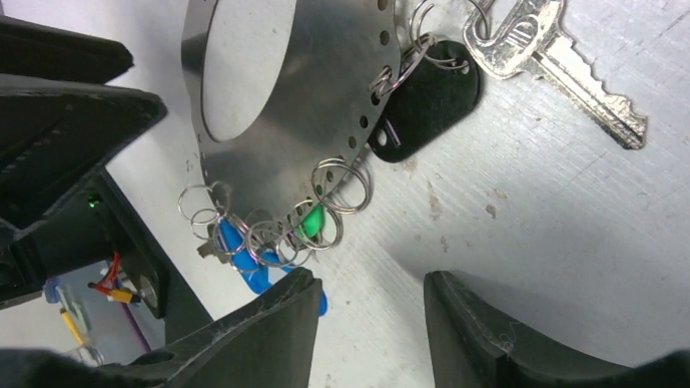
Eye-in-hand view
Prompt: With the wrist camera held in place, toward which side should the bare silver key at (529, 46) be moved to centre it horizontally in the image?
A) right
B) left
Response: B)

Prompt: Is the silver plate at (304, 129) on the right-hand or left-hand side of the bare silver key at (529, 46) in this picture?
A) left
B) right
Response: A)

Prompt: The silver plate at (304, 129) is staying where it is; to get the bare silver key at (529, 46) there, must it go farther from the camera or closer to it?
A) farther
B) closer
Response: A)

